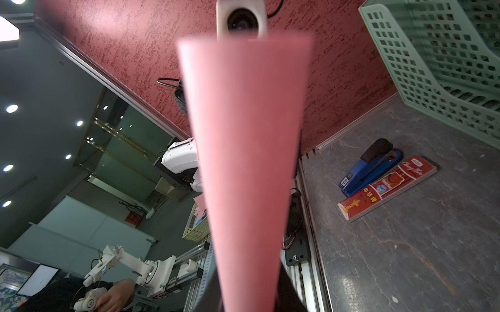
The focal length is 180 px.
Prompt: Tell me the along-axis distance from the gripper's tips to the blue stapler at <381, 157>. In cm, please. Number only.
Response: 29.9

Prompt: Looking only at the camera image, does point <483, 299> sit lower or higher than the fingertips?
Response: lower

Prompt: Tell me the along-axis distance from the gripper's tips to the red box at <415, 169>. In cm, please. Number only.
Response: 24.9

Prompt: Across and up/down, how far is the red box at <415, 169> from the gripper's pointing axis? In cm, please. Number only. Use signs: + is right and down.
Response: [34.7, 10.3]

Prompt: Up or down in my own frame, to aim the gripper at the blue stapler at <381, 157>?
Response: down

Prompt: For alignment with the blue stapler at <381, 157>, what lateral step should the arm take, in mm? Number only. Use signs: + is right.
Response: 309

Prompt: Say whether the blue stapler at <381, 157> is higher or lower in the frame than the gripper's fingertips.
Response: higher

